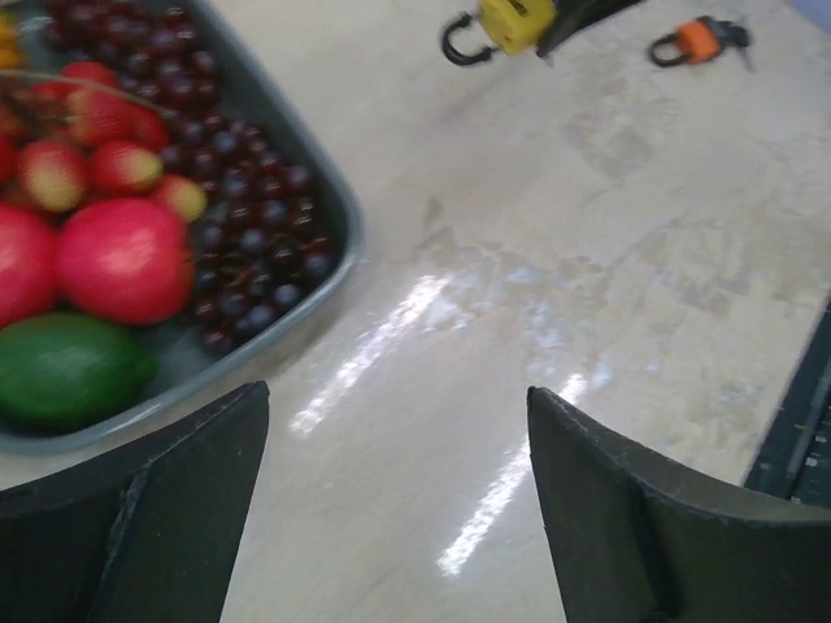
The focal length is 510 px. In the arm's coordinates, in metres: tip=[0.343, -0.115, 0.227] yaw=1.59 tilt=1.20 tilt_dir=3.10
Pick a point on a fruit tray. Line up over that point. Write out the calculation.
Fruit tray: at (252, 97)
Where the gripper would land: (357, 459)
Offset right in the image ≈ -0.090 m
Offset up in the image ≈ 0.249 m
Image right, in the arm's axes = (cos(yaw), sin(yaw)) = (cos(1.59), sin(1.59)) = (-0.019, 1.000)
Image up, in the arm's axes = (-sin(yaw), cos(yaw)) = (-1.000, -0.019)
Move = offset right × image right + offset up × image up = -0.090 × (-0.019, 1.000) + 0.249 × (-1.000, -0.019) = (-0.247, -0.095) m
Goal = tip + move = (0.343, -0.115) + (-0.247, -0.095) = (0.096, -0.210) m
Length of the move = √((-0.247)² + (-0.095)²) = 0.265 m
Already lined up (within 0.02 m)? 0.265 ≥ 0.02, so no
